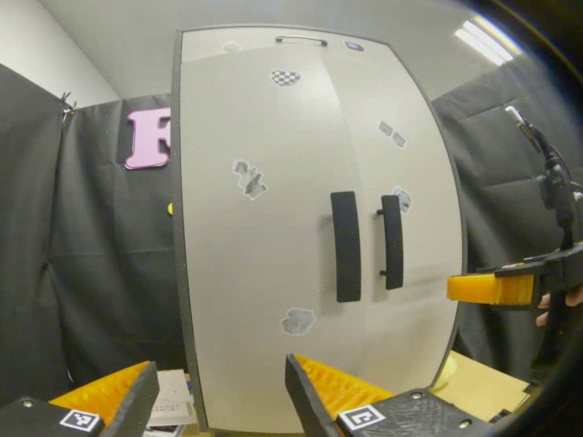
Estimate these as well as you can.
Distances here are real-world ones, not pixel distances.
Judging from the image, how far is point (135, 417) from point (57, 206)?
It's about 1.001 metres.
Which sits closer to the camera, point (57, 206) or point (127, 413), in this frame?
Point (127, 413), I think.
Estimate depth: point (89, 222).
About 0.674 metres.
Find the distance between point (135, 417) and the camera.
The camera is 0.060 metres from point (135, 417).
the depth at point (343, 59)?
About 0.386 metres.
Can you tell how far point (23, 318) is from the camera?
It's 0.383 metres away.
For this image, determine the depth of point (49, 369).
Depth: 0.402 metres.
